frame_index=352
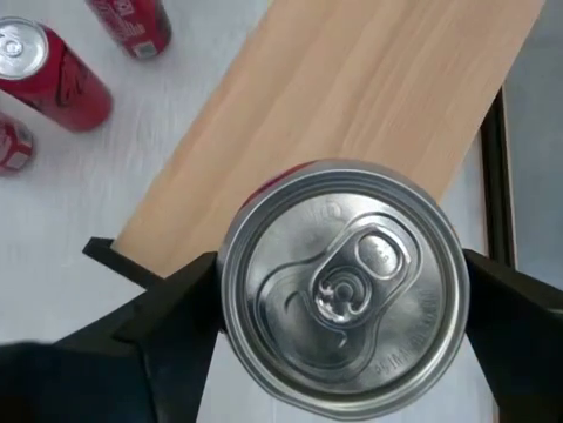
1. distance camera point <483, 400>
Approx. 41.6 cm.
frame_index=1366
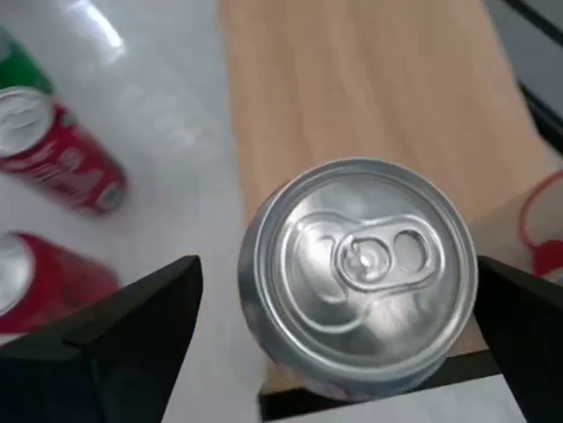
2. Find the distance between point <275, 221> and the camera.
Approx. 9.1 cm.
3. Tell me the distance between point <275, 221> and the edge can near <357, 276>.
Approx. 2.3 cm.
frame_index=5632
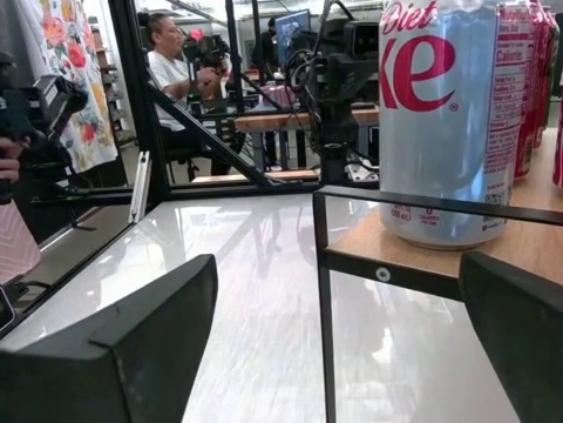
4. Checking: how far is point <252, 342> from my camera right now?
Approx. 37.9 cm.
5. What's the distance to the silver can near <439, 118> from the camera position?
Approx. 15.7 cm.
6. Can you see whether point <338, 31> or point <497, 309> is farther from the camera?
Point <338, 31>.
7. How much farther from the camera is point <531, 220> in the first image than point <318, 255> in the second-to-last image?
123.5 cm.
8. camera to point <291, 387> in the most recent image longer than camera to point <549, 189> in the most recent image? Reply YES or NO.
YES.
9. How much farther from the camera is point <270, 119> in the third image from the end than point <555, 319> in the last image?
22.1 cm.
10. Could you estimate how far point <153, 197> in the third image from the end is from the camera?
Approx. 28.0 cm.
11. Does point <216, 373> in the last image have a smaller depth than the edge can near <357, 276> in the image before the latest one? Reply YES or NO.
NO.
